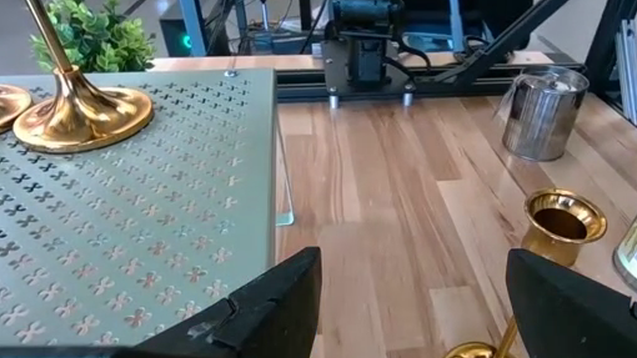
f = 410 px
Input: Exercise: find the lateral displacement from the fingertips to the brass holder at column 86, row 119.
A) left by 0.17 metres B) right by 0.17 metres
Output: A
Input: How deep is the brass holder at column 86, row 119 relative to the fingertips, in the gripper's pointing direction?
A) 0.18 metres B) 0.12 metres C) 0.08 metres D) 0.05 metres
Output: B
